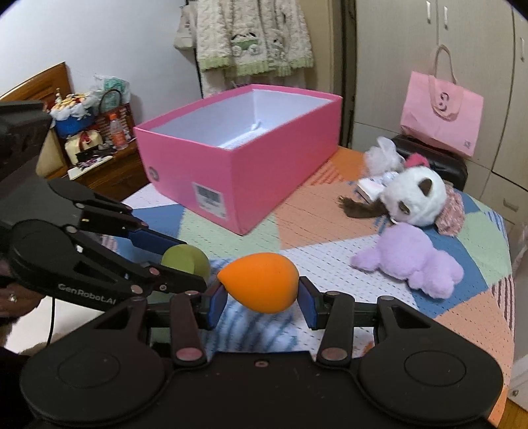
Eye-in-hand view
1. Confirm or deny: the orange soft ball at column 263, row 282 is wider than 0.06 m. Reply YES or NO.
NO
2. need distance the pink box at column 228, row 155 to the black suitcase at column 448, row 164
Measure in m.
Best guess: 0.848 m.
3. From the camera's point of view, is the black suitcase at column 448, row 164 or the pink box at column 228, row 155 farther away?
Looks like the black suitcase.
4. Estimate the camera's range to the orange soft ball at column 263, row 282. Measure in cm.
The camera is 12.8 cm from the orange soft ball at column 263, row 282.
